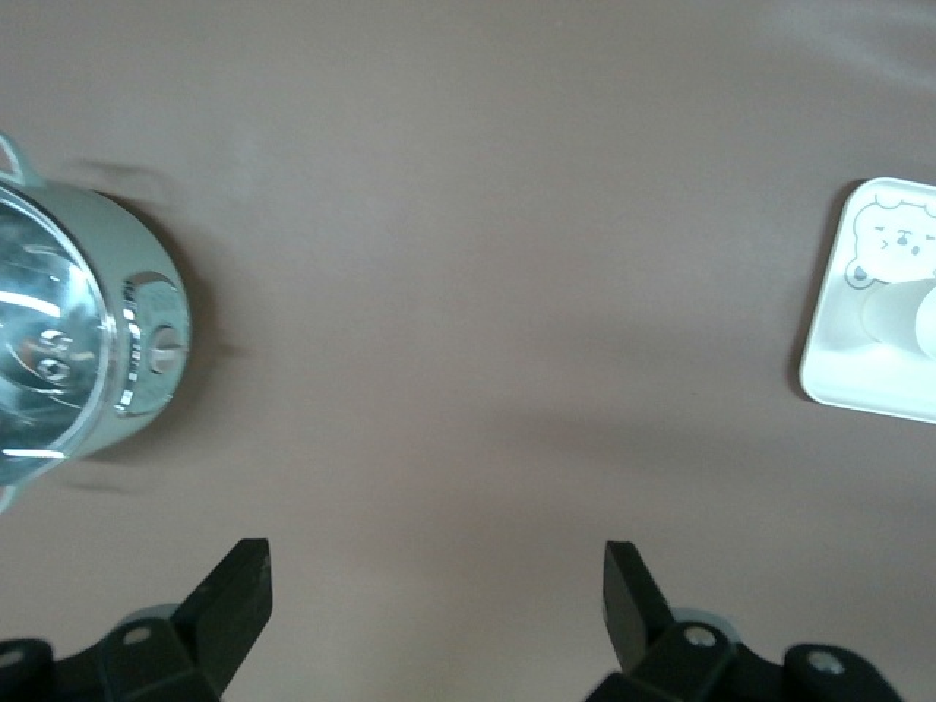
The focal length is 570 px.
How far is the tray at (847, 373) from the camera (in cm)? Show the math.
Actual span ≈ 22.6 cm
Edge pixels: (867, 180), (867, 411)
Span in the image = 411 − 180 = 231 px
Depth = focal length × actual span ÷ span in the image = 570 × 22.6 ÷ 231 = 55.8 cm
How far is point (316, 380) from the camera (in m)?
0.56
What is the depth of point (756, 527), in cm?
59.0
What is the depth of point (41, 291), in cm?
43.0
